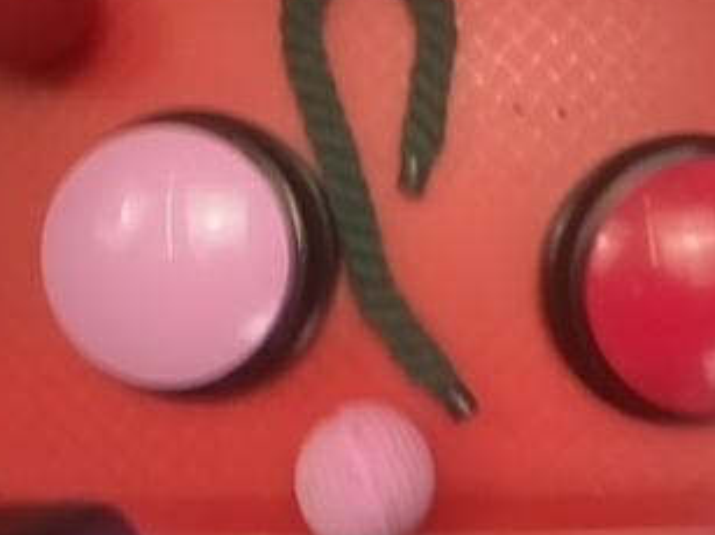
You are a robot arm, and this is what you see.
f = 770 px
nearer to lens (the point at 511,19 / the point at 697,177)	the point at 697,177
the point at 618,33 depth (from camera)	23 cm
the point at 646,196 distance to camera	20 cm
the point at 12,340 distance from viewpoint	25 cm
